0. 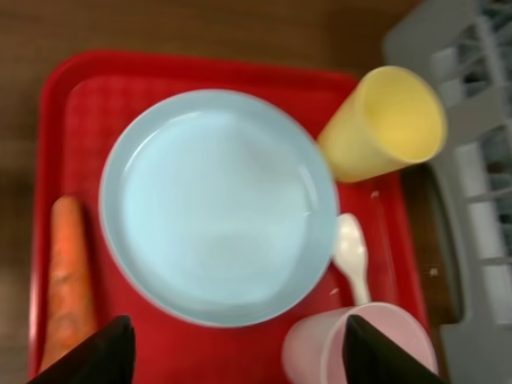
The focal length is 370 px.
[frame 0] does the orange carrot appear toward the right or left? Left.
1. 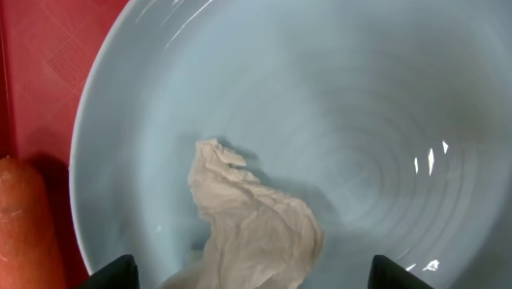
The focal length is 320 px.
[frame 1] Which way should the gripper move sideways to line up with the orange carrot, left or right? Left.
